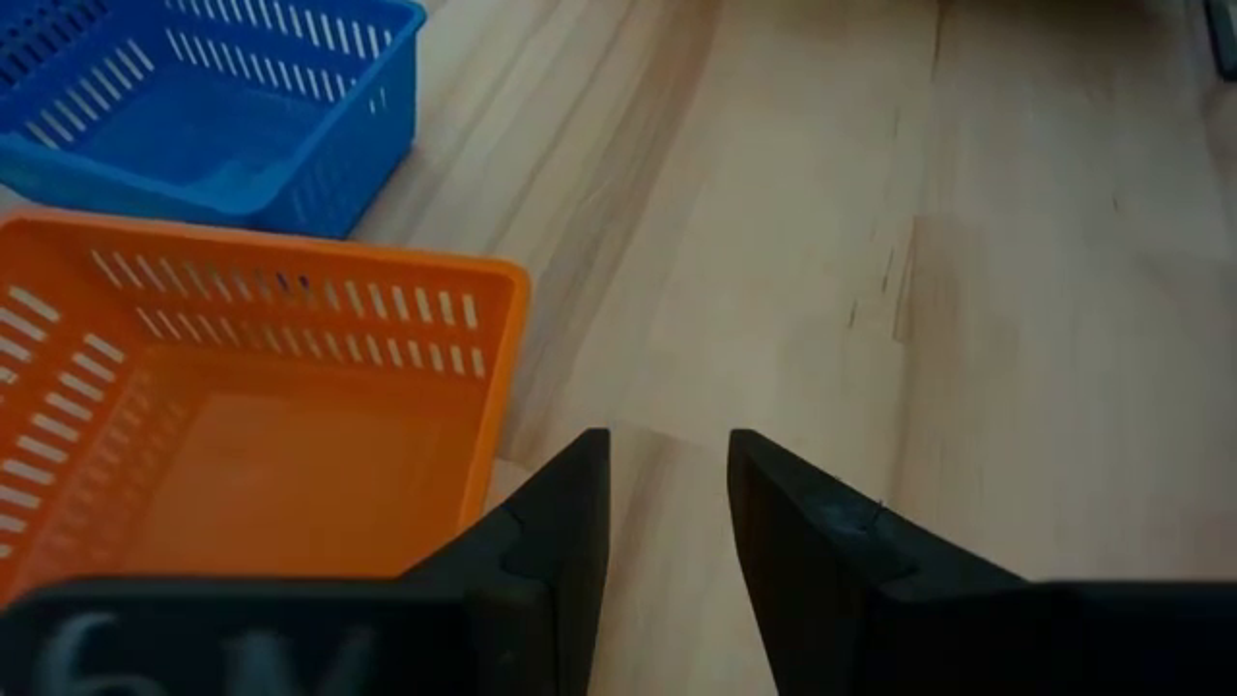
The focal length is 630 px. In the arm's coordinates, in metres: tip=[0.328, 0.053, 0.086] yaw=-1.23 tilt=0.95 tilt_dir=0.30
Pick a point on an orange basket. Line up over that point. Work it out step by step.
Orange basket: at (256, 377)
Spot straight below the gripper: (643, 593)
Error right in the image ≈ -0.133 m
Error up in the image ≈ 0.068 m
Image right, in the arm's axes = (cos(yaw), sin(yaw)) = (cos(-1.23), sin(-1.23)) = (0.334, -0.942)
Image up, in the arm's axes = (-sin(yaw), cos(yaw)) = (0.942, 0.334)
Move = error right × image right + error up × image up = -0.133 × (0.334, -0.942) + 0.068 × (0.942, 0.334) = (0.020, 0.148) m
Goal = tip + move = (0.328, 0.053) + (0.020, 0.148) = (0.348, 0.201) m
Length of the move = √(0.020² + 0.148²) = 0.149 m
Lined up before moving (within 0.02 m)? 0.149 ≥ 0.02, so no
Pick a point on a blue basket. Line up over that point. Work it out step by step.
Blue basket: at (217, 113)
Spot straight below the gripper: (643, 593)
Error right in the image ≈ -0.187 m
Error up in the image ≈ 0.199 m
Image right, in the arm's axes = (cos(yaw), sin(yaw)) = (cos(-1.23), sin(-1.23)) = (0.334, -0.942)
Image up, in the arm's axes = (-sin(yaw), cos(yaw)) = (0.942, 0.334)
Move = error right × image right + error up × image up = -0.187 × (0.334, -0.942) + 0.199 × (0.942, 0.334) = (0.125, 0.243) m
Goal = tip + move = (0.328, 0.053) + (0.125, 0.243) = (0.453, 0.296) m
Length of the move = √(0.125² + 0.243²) = 0.273 m
Lined up before moving (within 0.02 m)? 0.273 ≥ 0.02, so no
